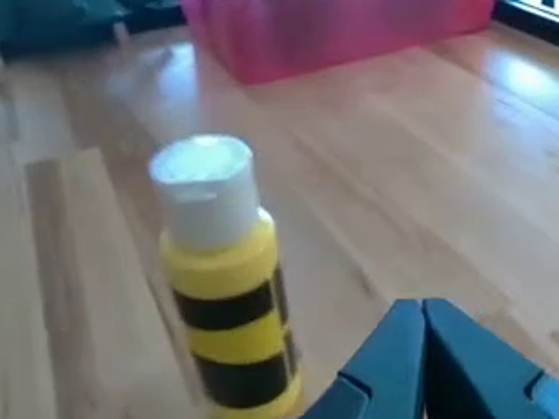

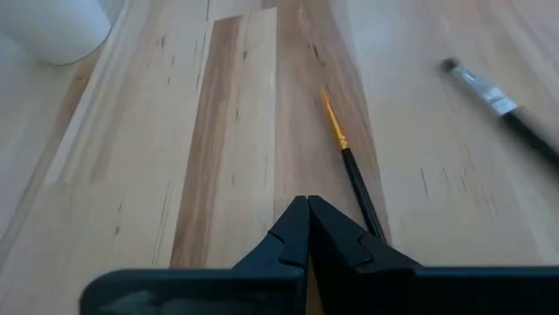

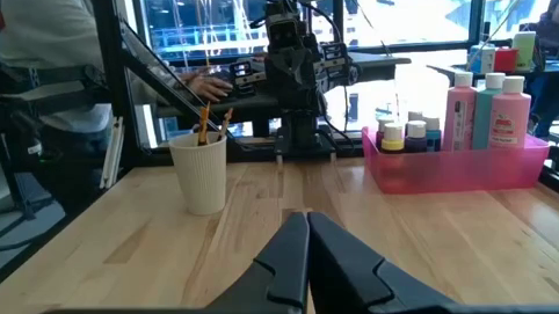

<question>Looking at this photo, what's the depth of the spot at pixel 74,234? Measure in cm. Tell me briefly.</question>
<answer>Looks like 51.8 cm.</answer>
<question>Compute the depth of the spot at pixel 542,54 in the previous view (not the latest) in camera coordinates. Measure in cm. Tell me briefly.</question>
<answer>Depth: 11.4 cm.</answer>
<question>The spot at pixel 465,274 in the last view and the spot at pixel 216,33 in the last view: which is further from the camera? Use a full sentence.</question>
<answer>The spot at pixel 216,33 in the last view, it's more distant.</answer>
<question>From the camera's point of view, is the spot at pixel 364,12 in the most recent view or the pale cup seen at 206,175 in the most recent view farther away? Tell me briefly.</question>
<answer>The spot at pixel 364,12 in the most recent view.</answer>
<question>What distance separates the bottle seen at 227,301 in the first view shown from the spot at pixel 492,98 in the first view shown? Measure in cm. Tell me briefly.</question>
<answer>29.2 cm</answer>
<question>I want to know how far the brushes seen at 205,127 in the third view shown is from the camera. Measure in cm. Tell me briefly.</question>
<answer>53.4 cm.</answer>
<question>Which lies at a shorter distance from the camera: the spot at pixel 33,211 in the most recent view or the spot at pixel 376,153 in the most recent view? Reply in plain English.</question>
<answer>Closer: the spot at pixel 376,153 in the most recent view</answer>
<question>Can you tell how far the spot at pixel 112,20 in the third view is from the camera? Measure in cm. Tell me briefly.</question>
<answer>68.6 cm.</answer>
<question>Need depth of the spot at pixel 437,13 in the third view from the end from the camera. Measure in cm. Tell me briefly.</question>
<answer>The depth is 47.8 cm.</answer>
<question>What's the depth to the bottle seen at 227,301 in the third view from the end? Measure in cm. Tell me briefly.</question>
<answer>Estimated at 17.1 cm.</answer>
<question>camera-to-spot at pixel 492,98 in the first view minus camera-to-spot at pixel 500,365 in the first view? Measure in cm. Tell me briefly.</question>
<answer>Something like 32.0 cm.</answer>
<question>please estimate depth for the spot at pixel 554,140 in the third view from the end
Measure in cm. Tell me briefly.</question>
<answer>Maybe 33.7 cm.</answer>
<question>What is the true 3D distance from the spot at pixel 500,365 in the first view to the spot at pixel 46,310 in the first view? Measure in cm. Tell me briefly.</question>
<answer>My estimate is 24.0 cm.</answer>
